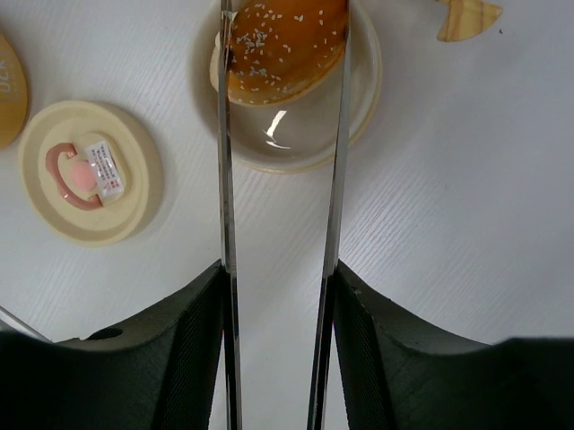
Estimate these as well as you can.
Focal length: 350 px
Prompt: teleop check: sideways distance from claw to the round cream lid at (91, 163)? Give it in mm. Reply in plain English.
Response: About 146 mm left, I think.

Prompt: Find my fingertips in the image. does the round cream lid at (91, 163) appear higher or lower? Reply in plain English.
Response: The round cream lid at (91, 163) is higher in the image.

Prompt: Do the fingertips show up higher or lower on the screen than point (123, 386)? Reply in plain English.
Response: In the photo, the fingertips appear higher than point (123, 386).

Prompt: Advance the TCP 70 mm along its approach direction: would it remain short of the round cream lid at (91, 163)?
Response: yep

